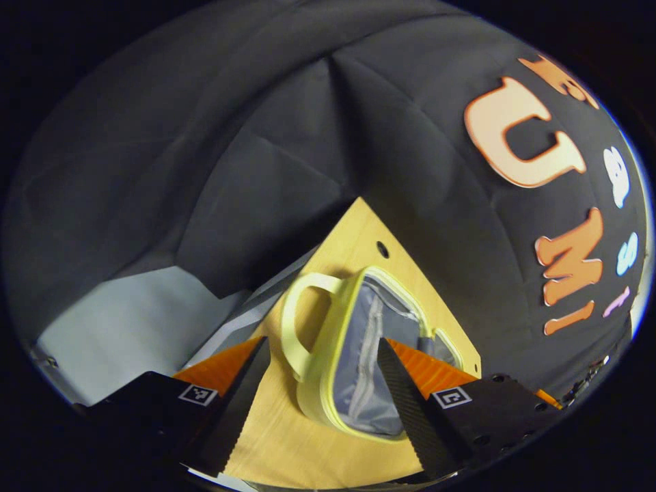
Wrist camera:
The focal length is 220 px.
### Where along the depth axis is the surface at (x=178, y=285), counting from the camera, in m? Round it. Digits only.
0.91

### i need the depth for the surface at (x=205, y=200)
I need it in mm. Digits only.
606

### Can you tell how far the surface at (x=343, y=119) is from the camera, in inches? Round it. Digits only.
20

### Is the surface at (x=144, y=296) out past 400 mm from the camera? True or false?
True.

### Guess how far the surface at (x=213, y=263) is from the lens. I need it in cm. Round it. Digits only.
84

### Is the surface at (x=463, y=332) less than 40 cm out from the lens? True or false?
False.

